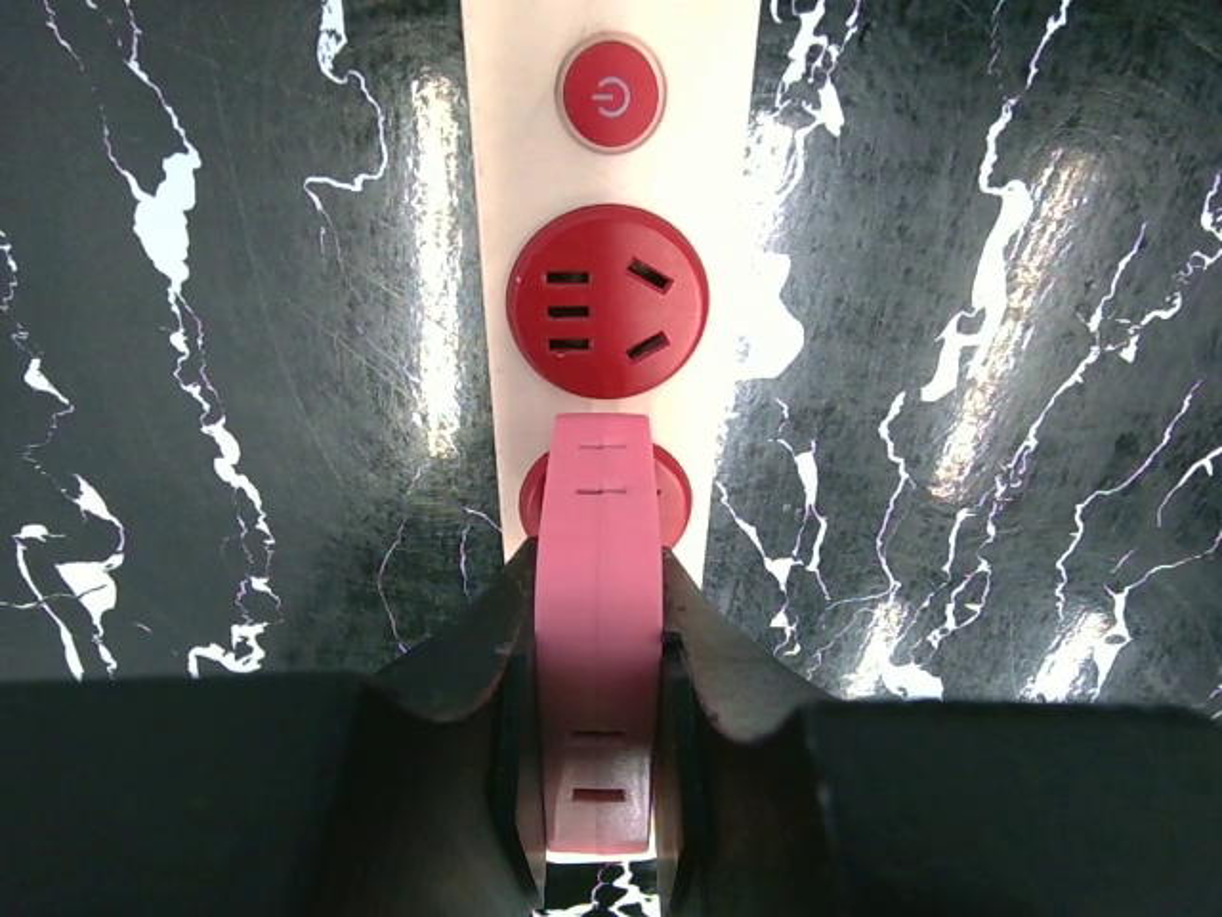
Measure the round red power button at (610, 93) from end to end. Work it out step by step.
Real size: about 1.7 cm
Endpoints: (571, 54), (650, 132)
Size in pixels = sqrt((650 - 571)^2 + (132 - 54)^2) = 111 px
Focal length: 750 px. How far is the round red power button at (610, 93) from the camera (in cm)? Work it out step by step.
Distance from the camera = focal length * real size / size in pixels = 750 * 1.7 / 111 = 11.5 cm
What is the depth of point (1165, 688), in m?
0.246
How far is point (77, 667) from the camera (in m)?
0.217
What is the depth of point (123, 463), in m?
0.181
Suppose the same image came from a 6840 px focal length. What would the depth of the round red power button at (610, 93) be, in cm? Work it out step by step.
Distance from the camera = focal length * real size / size in pixels = 6840 * 1.7 / 111 = 104.8 cm
